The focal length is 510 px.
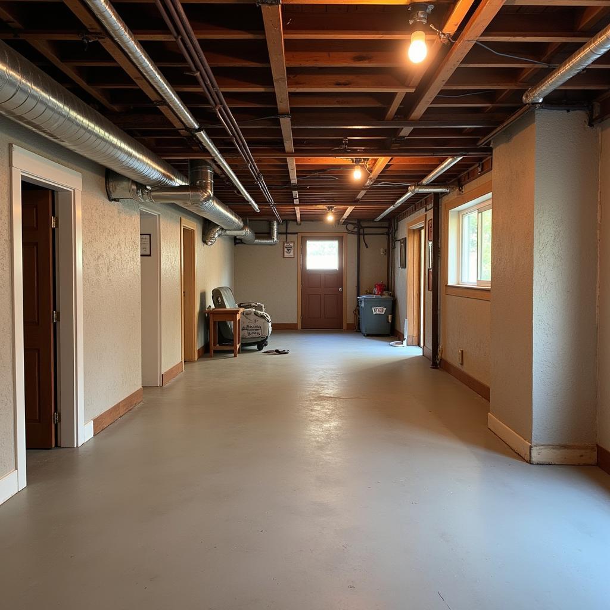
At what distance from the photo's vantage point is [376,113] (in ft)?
12.4

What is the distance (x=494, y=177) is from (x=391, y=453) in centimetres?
234

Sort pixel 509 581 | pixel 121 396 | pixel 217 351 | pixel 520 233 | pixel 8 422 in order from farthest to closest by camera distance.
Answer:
pixel 217 351 > pixel 121 396 > pixel 520 233 > pixel 8 422 > pixel 509 581

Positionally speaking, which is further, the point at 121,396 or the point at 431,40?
the point at 121,396

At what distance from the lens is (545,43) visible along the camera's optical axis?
8.88ft

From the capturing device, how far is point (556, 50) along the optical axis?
271 centimetres

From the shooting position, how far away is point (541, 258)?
11.1ft

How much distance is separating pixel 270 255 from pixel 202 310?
12.2ft

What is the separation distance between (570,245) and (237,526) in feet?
8.95

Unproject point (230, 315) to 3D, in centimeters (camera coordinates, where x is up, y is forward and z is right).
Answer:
(-16, 798, -117)

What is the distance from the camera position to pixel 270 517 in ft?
8.69

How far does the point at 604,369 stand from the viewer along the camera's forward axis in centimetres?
331

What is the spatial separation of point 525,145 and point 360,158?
1697mm

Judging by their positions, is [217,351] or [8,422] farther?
[217,351]

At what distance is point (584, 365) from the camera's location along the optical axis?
3.40m

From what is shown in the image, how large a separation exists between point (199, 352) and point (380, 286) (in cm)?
447

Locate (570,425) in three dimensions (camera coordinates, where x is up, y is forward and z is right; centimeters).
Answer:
(-81, 341, 178)

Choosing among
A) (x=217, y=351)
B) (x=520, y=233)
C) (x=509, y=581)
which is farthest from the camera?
(x=217, y=351)

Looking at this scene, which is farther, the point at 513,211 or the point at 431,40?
the point at 513,211

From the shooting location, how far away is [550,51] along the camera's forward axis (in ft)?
8.90

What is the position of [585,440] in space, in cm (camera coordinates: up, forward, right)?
(-91, 341, 188)

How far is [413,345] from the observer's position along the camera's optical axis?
30.7 feet

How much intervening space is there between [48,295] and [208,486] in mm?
1831
